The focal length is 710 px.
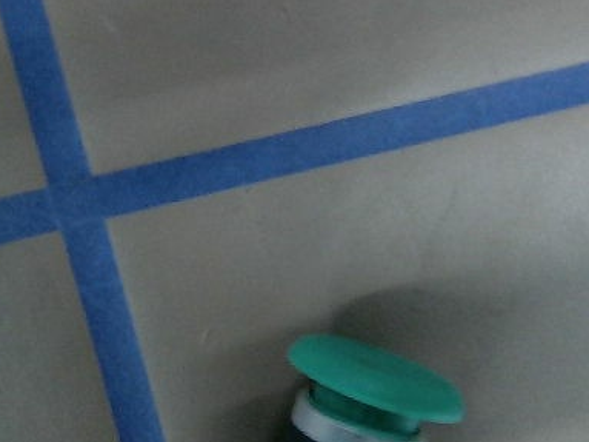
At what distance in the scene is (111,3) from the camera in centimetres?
16.3

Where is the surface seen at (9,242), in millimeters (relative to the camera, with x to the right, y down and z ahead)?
(-64, 5, 160)

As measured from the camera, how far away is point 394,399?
0.14 metres

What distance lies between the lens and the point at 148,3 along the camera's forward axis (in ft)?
0.54

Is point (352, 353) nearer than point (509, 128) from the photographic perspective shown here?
Yes

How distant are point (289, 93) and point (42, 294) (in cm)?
7.3

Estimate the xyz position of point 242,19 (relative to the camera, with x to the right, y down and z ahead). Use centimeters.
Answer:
(-1.2, -4.6, 16.7)

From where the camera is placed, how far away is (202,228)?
0.543 feet

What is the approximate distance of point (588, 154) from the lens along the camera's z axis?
178 mm

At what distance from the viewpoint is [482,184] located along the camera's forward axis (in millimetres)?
174

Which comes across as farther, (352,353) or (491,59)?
(491,59)

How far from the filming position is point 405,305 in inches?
6.76

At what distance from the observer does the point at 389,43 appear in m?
0.17

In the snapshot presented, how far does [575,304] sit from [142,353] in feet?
0.35

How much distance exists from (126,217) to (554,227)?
0.10 meters

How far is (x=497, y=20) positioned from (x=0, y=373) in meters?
0.14

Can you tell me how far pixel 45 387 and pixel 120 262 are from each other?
0.03 m

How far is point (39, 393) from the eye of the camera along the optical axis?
0.16 metres

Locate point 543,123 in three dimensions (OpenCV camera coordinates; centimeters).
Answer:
(6.2, -2.4, 17.6)
